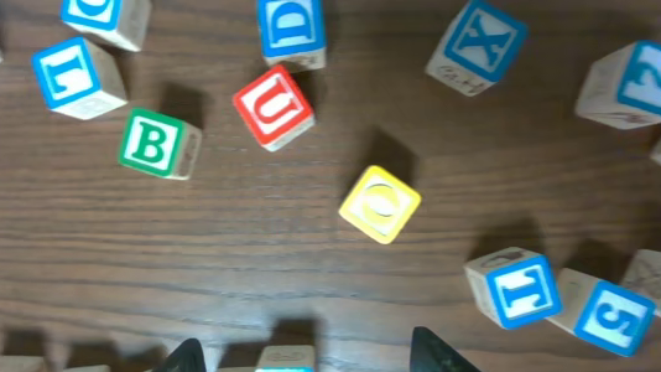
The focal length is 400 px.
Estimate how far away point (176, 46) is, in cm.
23.0
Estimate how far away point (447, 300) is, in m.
0.23
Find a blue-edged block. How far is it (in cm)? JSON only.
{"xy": [654, 91], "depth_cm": 18.4}
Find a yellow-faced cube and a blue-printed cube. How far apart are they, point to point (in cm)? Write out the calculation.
Yellow-faced cube: at (381, 202), depth ≈ 19.7 cm
Blue-printed cube: at (483, 39), depth ≈ 18.8 cm
Gap in the image plane ≈ 9.0 cm
Depth gap = 19.7 - 18.8 = 0.9 cm
Total distance = √(gap in the image plane² + depth gap²) = √(9.0² + 0.9²) = 9.0 cm
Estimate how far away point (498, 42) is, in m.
0.19
